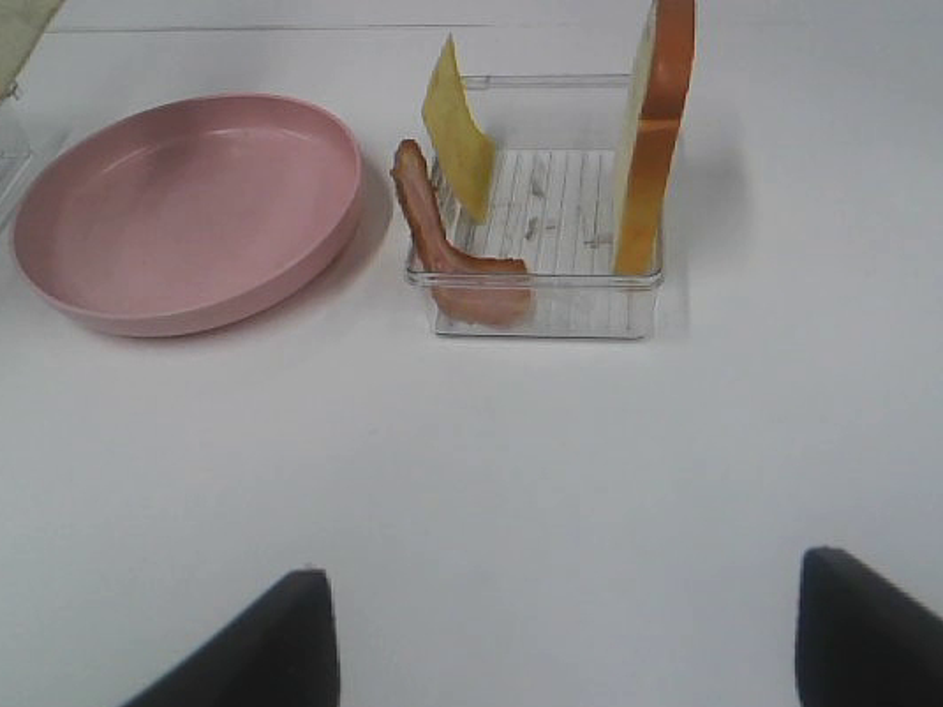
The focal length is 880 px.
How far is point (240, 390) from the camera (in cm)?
46.5
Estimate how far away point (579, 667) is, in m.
0.358
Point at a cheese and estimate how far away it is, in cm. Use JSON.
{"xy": [455, 122], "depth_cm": 52.2}
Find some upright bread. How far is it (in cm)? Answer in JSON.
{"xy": [658, 133], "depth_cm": 42.2}
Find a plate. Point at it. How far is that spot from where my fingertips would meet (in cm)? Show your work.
Where the fingertips would meet: pixel (588, 687), depth ≈ 11.6 cm
Plate: pixel (182, 212), depth ≈ 55.4 cm
Ahead = object depth − fingertip depth = 55.4 − 11.6 = 43.8 cm
Right of the fingertips ≈ -23.5 cm
Down from the fingertips ≈ -15.0 cm
Total distance = √(ahead² + right² + down²) = √(43.8² + (-23.5)² + (-15.0)²) = 51.9 cm
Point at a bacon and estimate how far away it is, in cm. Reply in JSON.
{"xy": [438, 240], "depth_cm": 46.2}
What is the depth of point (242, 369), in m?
0.475
